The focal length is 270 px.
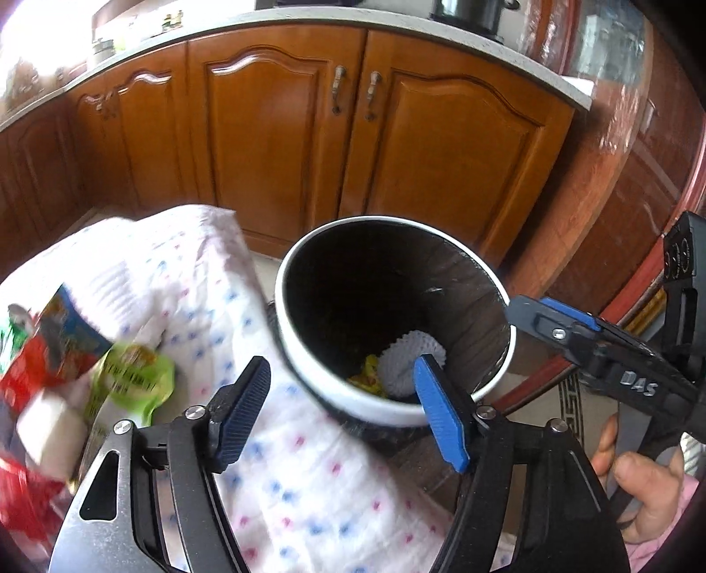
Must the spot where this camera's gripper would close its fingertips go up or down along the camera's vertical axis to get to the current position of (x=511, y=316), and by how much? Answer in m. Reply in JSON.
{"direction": "up", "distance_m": 0.021}

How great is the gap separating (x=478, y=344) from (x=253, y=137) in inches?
24.30

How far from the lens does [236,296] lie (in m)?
0.199

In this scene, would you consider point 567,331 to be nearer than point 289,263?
Yes

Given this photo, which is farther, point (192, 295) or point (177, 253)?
point (177, 253)

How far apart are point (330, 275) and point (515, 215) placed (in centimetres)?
49.0

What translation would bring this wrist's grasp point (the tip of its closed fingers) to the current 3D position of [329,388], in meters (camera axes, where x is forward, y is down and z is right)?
(0.017, 0.021, -0.006)

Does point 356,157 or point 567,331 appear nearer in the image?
point 567,331

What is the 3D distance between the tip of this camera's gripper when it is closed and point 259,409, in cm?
4.7

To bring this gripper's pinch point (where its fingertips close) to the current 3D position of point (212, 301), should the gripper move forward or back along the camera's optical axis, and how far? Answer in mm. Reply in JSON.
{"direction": "forward", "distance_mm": 63}

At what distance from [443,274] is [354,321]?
11.1cm

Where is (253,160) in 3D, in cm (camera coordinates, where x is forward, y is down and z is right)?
(59.4, -31.8, -21.1)

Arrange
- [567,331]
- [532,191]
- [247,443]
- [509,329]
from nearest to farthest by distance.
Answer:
[567,331]
[247,443]
[509,329]
[532,191]

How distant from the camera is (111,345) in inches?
5.87

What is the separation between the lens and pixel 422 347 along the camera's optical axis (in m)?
0.284

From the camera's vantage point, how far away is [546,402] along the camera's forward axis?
625 millimetres

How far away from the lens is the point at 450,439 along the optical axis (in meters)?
0.070

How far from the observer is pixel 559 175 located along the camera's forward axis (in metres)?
0.444

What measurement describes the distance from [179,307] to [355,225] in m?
0.171

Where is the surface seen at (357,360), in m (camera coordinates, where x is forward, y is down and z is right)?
(0.296, 0.078, 0.020)

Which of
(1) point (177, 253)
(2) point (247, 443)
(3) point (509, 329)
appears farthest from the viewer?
(1) point (177, 253)

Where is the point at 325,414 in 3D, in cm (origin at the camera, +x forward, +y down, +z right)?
(15.4, 7.6, -0.9)

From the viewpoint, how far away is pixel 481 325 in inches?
9.16

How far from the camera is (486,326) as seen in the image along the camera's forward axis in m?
0.225

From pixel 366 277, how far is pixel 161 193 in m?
0.842

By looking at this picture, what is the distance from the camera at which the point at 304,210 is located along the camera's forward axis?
0.667 meters

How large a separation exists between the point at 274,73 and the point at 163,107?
0.371 m
